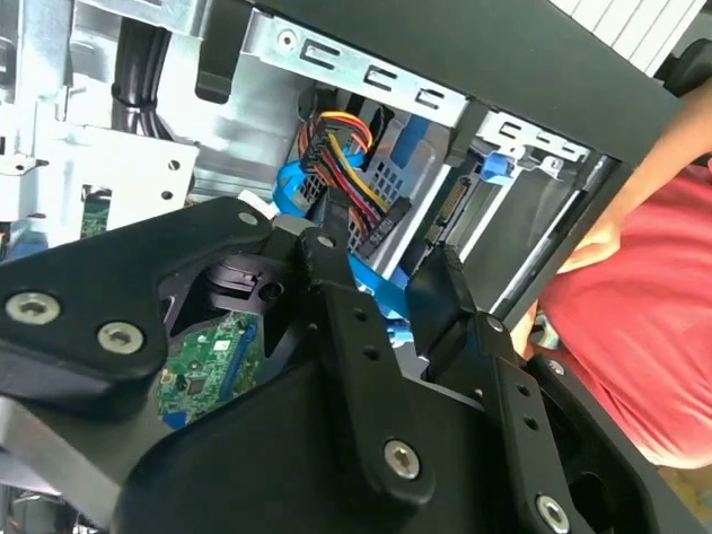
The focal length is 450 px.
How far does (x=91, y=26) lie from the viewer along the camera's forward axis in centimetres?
18.6

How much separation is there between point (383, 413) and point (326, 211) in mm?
76

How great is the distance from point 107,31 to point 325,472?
8.21 inches

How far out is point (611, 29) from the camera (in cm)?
41.8

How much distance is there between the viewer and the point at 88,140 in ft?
0.382

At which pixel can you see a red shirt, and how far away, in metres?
[660,335], 0.663 metres

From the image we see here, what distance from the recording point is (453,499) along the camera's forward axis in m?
0.068

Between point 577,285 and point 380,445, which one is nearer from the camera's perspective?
point 380,445

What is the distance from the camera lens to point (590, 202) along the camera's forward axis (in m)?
0.238

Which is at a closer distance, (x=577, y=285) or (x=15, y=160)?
(x=15, y=160)

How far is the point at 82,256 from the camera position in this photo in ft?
0.239

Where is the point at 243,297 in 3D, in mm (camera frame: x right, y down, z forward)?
(-28, 8, 112)

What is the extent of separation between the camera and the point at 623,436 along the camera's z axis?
9.6cm

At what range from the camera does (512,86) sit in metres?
0.162

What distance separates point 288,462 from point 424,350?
0.083 metres

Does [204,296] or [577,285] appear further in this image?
[577,285]

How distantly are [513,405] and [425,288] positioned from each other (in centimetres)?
7.0

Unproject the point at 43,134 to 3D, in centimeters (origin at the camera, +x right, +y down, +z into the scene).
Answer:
(-7.9, -3.3, 11.1)
